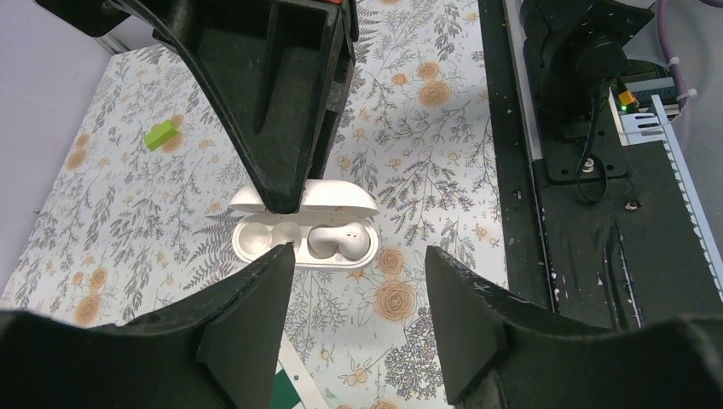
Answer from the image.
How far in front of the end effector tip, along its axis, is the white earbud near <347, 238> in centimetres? 1.1 cm
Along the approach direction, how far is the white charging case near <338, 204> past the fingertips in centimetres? 1.6 cm
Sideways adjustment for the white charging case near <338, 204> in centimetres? left 0.8 cm
